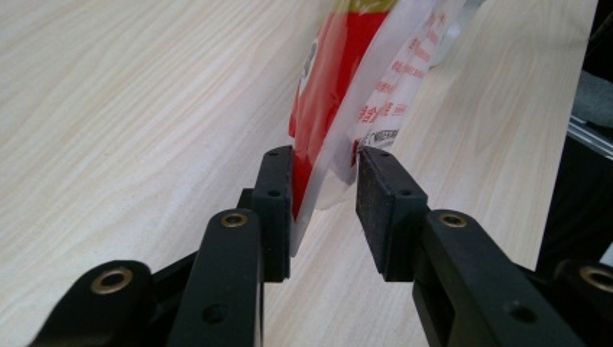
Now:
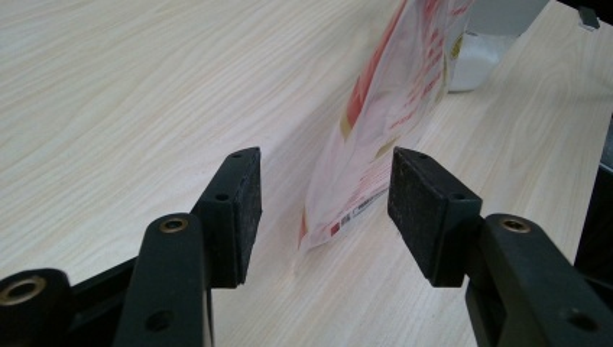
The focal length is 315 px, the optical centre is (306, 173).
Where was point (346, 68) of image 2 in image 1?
[293, 52]
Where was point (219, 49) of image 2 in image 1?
[143, 42]
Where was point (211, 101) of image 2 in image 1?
[138, 108]
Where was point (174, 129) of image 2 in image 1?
[94, 147]
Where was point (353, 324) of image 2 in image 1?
out of view
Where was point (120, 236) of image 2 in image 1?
[37, 286]
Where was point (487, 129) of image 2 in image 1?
[451, 110]
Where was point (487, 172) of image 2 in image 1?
[451, 161]
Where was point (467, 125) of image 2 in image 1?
[429, 107]
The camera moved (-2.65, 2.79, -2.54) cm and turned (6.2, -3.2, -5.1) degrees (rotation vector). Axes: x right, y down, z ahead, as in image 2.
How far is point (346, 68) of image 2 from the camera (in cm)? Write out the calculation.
Same point in image 1: (293, 52)
Lens distortion: small
Without the rotation = (293, 52) rotated by (-6.2, 3.2, 5.1) degrees = (320, 90)
Shift in x = 320 − 346 = -26 px
Pixels from centre = 320 − 306 = 14 px
Depth = (focal length × move right − pixels from centre × move ahead) / shift = (315 × (-2.65) − 14 × (-2.54)) / (-26) = (-834.75 − (-35.56)) / (-26) = -799.19 / (-26) = 30.7 cm
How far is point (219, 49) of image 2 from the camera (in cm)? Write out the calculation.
Same point in image 1: (143, 42)
Lens distortion: small
Without the rotation = (143, 42) rotated by (-6.2, 3.2, 5.1) degrees = (180, 71)
Shift in x = 180 − 219 = -39 px
Pixels from centre = 180 − 306 = -126 px
Depth = (focal length × move right − pixels from centre × move ahead) / shift = (315 × (-2.65) − (-126) × (-2.54)) / (-39) = (-834.75 − 320.04) / (-39) = -1154.79 / (-39) = 29.6 cm
